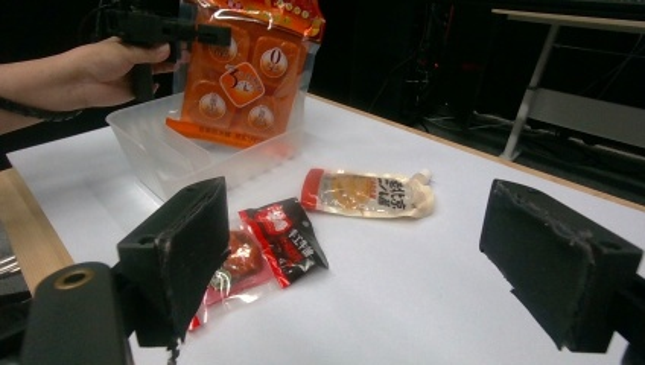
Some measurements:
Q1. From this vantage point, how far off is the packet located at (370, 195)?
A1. approximately 405 millimeters

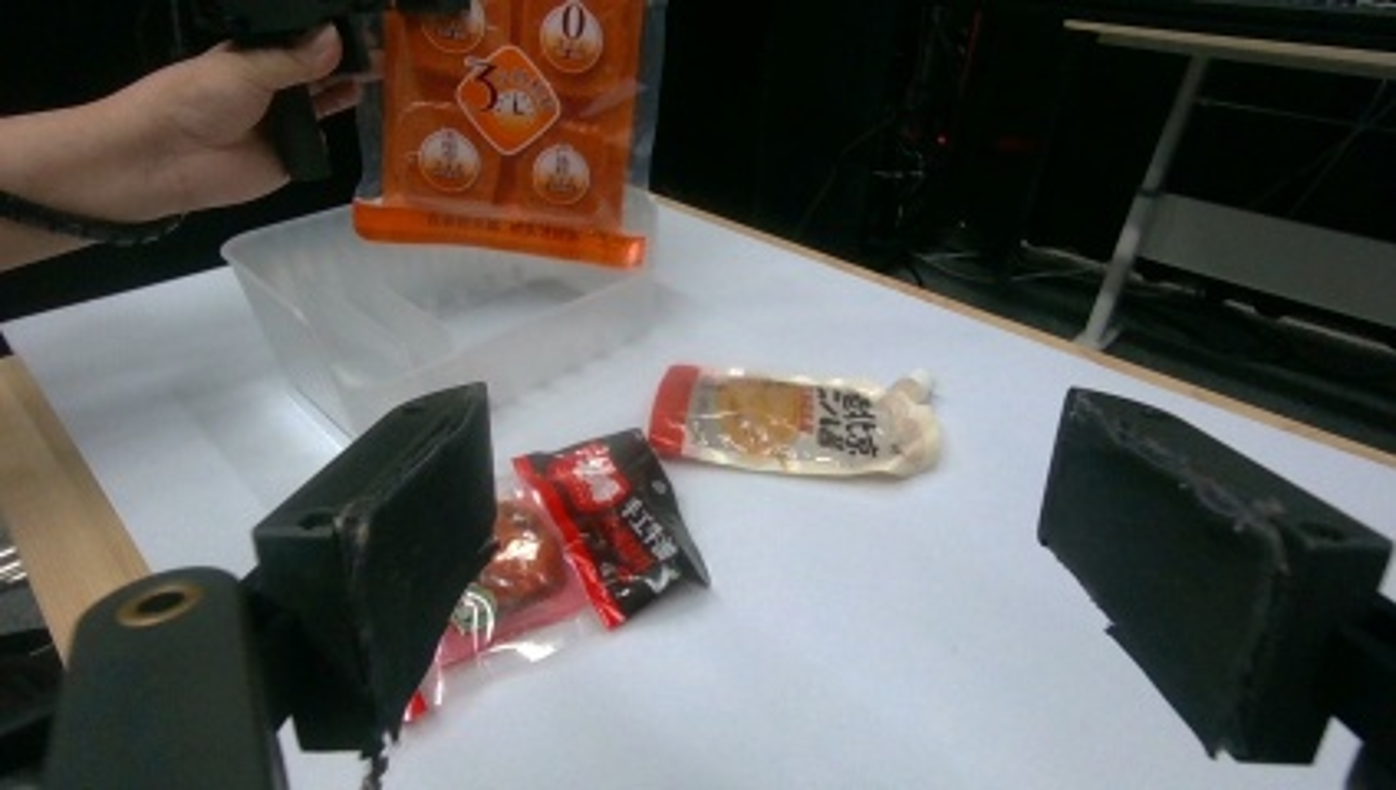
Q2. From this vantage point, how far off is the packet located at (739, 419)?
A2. approximately 401 millimeters

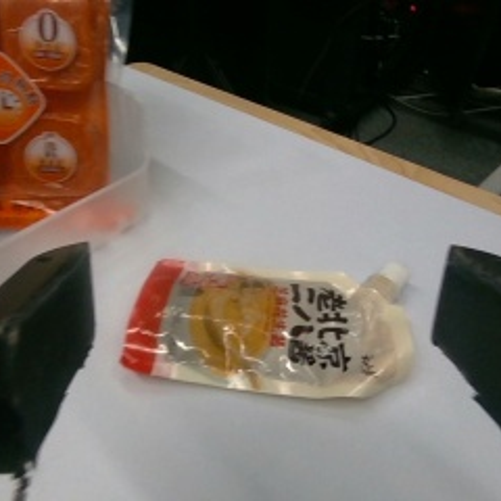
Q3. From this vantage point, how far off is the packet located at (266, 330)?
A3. approximately 260 millimeters

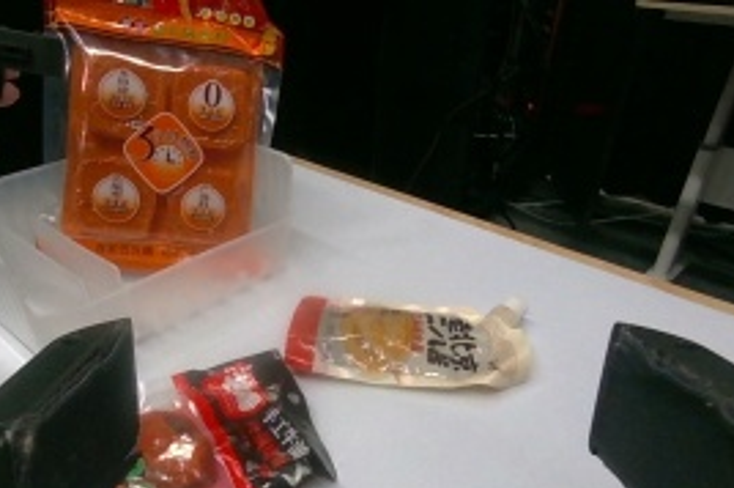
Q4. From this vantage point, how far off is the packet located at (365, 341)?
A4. approximately 398 millimeters

